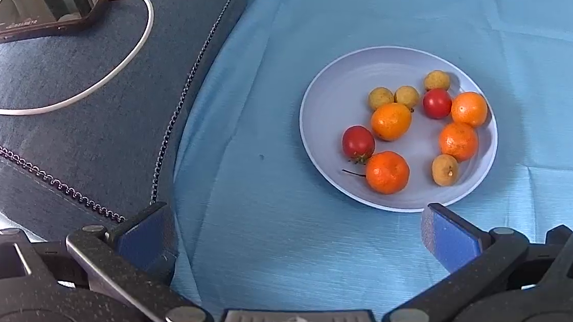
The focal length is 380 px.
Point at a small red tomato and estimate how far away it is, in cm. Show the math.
Position in the image: (357, 140)
Edge pixels: (358, 125), (358, 162)
Size in pixels = 162 - 125 = 37 px
Actual size: about 3.5 cm
Distance from the camera = focal length * actual size / size in pixels = 380 * 3.5 / 37 = 35.9 cm
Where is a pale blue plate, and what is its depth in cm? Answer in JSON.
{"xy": [335, 101], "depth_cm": 39.6}
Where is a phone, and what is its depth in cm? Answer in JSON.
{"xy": [68, 4], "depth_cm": 28.0}
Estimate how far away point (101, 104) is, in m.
0.267
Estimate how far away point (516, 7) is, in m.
0.487
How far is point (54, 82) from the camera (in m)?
0.252
